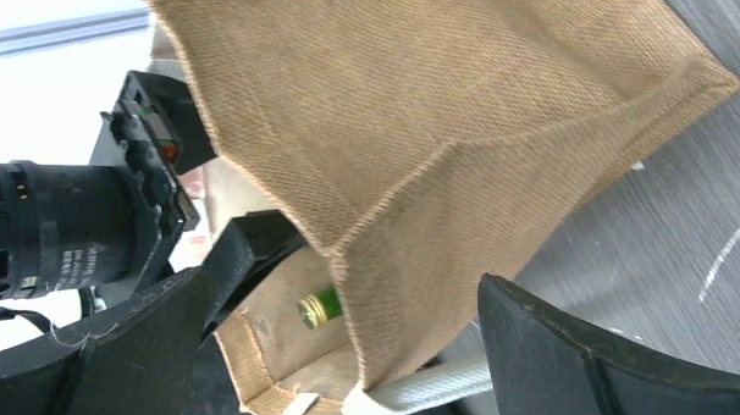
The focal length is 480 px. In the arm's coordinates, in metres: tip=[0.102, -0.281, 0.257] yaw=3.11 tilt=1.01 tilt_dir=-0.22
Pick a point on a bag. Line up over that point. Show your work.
Bag: pixel (426, 99)
Spot straight below the gripper: (731, 95)
Offset right in the picture ≈ -0.068 m
Offset up in the picture ≈ 0.008 m
Picture right, in the arm's axes = (cos(yaw), sin(yaw)) = (cos(3.11), sin(3.11)) = (-1.000, 0.032)
Picture up, in the arm's axes = (-sin(yaw), cos(yaw)) = (-0.032, -1.000)
Move = offset right × picture right + offset up × picture up = -0.068 × (-1.000, 0.032) + 0.008 × (-0.032, -1.000) = (0.068, -0.010) m
New position = tip + move = (0.102, -0.281) + (0.068, -0.010) = (0.170, -0.291) m
Length of the move = √(0.068² + (-0.010)²) = 0.069 m
Lined up before moving (within 0.02 m)? 0.069 ≥ 0.02, so no
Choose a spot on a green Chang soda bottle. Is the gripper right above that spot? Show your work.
Green Chang soda bottle: pixel (318, 308)
Spot straight below the gripper: (731, 95)
Offset right in the picture ≈ -0.140 m
Offset up in the picture ≈ -0.206 m
Picture right, in the arm's axes = (cos(yaw), sin(yaw)) = (cos(3.11), sin(3.11)) = (-1.000, 0.032)
Picture up, in the arm's axes = (-sin(yaw), cos(yaw)) = (-0.032, -1.000)
Move = offset right × picture right + offset up × picture up = -0.140 × (-1.000, 0.032) + (-0.206) × (-0.032, -1.000) = (0.147, 0.202) m
New position = tip + move = (0.102, -0.281) + (0.147, 0.202) = (0.249, -0.079) m
Length of the move = √(0.147² + 0.202²) = 0.250 m
Lined up (within 0.02 m)? 0.250 ≥ 0.02, so no
